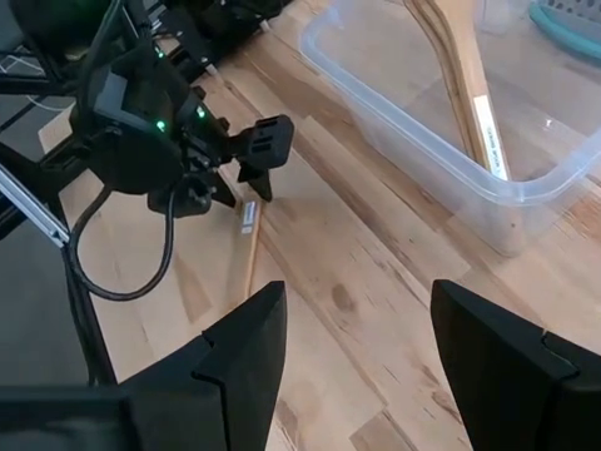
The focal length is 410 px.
Input: Let me know the depth of point 296,402. Reply in plain English.
Output: 36.6 cm.
Input: Tell me how much more distant point 40,332 is than point 90,306. Reply in plain English.
Output: Estimated 126.6 cm.
Input: For this image, determine the depth of point 336,288. Reply in plain English.
Output: The depth is 40.0 cm.
Input: Of point 458,253 and point 237,337, which one is farther from the camera? Reply in plain English.
Output: Point 458,253.
Input: Compute the depth of point 170,83 in camera coordinates. Reply in plain English.
Output: That's 33.7 cm.
Input: What's the distance between point 296,402 and point 90,306? Reply in plain English.
Output: 30.6 cm
